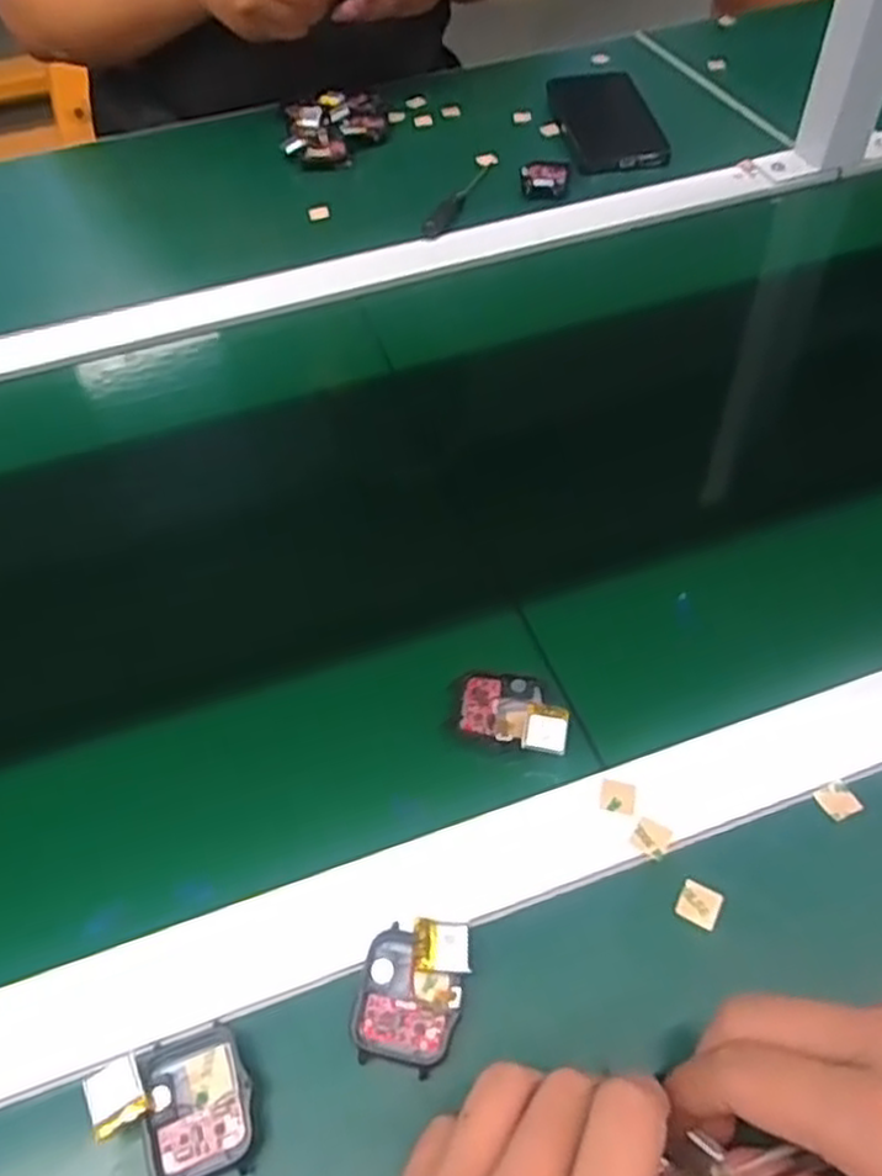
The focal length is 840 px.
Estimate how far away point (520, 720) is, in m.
0.38
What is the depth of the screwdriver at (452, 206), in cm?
68.9
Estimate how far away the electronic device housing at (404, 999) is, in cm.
31.4
